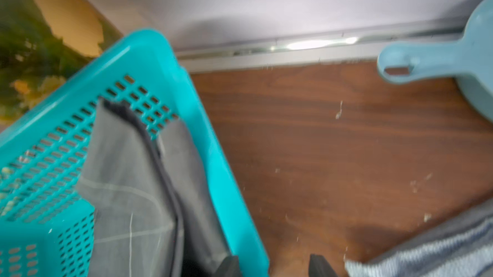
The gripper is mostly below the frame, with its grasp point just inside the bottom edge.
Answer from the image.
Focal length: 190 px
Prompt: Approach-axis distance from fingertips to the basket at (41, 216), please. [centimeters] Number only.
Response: 11

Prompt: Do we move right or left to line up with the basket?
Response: left

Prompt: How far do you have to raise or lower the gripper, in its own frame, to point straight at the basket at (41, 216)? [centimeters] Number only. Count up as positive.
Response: -7

